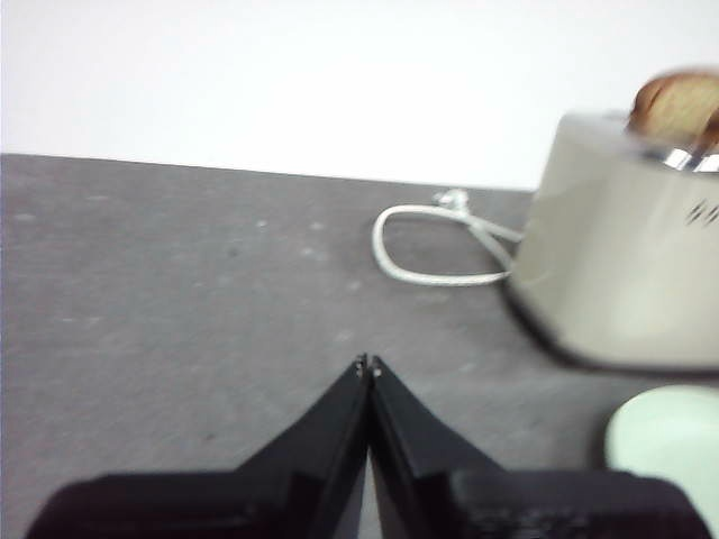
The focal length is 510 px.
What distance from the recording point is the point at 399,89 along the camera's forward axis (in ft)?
2.469

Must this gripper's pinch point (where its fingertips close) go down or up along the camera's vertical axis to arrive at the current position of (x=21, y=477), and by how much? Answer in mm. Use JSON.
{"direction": "down", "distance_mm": 82}

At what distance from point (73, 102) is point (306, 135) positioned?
0.308m

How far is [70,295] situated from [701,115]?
1.750 feet

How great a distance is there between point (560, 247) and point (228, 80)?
0.515m

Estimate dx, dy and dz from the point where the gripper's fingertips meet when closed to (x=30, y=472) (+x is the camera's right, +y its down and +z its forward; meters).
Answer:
(-0.179, 0.081, 0.138)

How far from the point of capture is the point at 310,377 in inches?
14.52

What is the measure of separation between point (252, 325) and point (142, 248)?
172 mm

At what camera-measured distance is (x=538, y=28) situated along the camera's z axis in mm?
752

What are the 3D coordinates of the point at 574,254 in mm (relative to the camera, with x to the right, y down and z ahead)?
(155, -12, 384)

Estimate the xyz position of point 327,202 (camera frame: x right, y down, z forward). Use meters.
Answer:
(-0.055, -0.092, 0.693)

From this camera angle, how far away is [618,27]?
0.775m

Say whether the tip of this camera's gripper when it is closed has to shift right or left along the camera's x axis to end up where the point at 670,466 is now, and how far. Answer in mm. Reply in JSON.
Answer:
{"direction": "right", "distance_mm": 192}

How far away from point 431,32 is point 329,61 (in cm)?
15.1

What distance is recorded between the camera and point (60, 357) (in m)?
0.352

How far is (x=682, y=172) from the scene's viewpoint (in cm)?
32.5

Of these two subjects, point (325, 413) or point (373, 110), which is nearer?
point (325, 413)

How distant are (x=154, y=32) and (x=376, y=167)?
35.5 centimetres

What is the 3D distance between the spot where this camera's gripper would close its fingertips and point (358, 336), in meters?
0.290

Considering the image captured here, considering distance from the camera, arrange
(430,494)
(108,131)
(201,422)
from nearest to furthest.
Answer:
(430,494) < (201,422) < (108,131)

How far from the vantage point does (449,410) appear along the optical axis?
1.173ft

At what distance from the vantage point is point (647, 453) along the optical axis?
33.1 centimetres

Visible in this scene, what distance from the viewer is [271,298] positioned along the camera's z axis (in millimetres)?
457

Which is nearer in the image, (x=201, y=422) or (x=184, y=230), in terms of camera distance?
(x=201, y=422)

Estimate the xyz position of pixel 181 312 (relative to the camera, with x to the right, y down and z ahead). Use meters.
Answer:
(-0.153, 0.035, 0.419)

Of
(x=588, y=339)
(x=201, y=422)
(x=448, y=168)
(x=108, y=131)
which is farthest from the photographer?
(x=448, y=168)

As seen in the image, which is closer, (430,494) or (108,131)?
(430,494)
